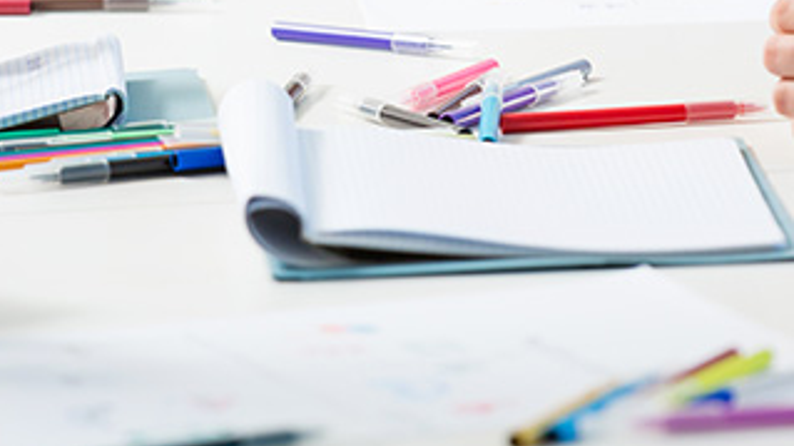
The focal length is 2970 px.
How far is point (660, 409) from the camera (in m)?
1.25
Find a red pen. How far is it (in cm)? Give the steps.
Pixel: (628, 115)
Opposite edges: (501, 123), (765, 108)
Apparent span = sqrt((765 - 501)^2 + (123 - 108)^2) = 264 px
Real span: about 14.0 cm
Distance from the camera = focal length * real span / apparent span = 2970 * 14.0 / 264 = 157.5 cm
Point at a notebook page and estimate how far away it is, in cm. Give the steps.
Pixel: (533, 193)
Opposite edges: (309, 183), (767, 208)
Apparent span = sqrt((767 - 309)^2 + (208 - 183)^2) = 459 px
Real span: about 22.4 cm
Distance from the camera = focal length * real span / apparent span = 2970 * 22.4 / 459 = 144.9 cm
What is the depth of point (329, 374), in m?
1.28
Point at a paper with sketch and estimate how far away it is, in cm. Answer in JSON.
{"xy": [235, 377], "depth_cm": 128.3}
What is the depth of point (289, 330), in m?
1.33
